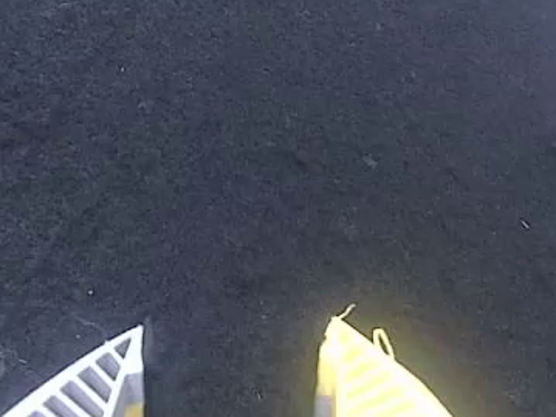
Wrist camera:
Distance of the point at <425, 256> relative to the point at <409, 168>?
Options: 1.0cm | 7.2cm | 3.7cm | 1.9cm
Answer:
3.7cm
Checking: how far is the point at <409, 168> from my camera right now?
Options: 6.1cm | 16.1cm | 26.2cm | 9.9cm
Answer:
26.2cm
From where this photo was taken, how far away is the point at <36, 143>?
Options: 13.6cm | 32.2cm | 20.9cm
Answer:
20.9cm
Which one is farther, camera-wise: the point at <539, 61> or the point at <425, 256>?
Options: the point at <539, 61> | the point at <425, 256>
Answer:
the point at <539, 61>
